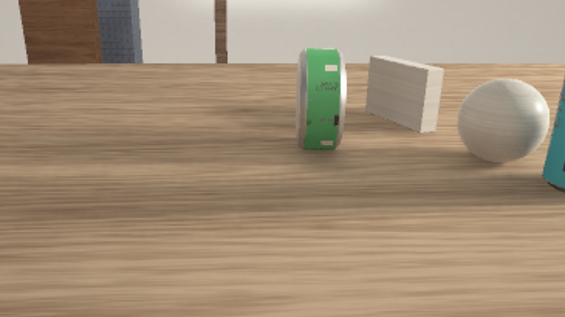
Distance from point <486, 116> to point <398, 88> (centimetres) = 13.5
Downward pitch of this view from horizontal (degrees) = 20
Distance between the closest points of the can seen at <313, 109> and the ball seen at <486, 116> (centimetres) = 9.4
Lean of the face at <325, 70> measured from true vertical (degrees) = 46
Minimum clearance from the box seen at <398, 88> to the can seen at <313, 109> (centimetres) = 8.1
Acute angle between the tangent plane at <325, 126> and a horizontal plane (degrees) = 74
